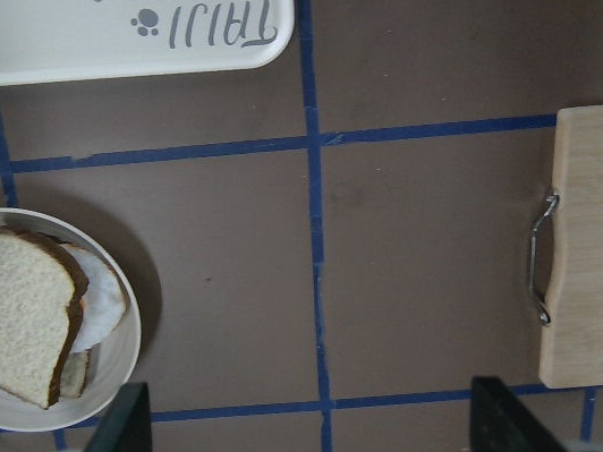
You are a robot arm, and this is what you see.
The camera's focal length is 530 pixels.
By how much should the gripper move forward to bring its tips level with the bread near <11, 323> in cm?
24.0 cm

The bread near <11, 323> - right of the hand or not? True or false?
False

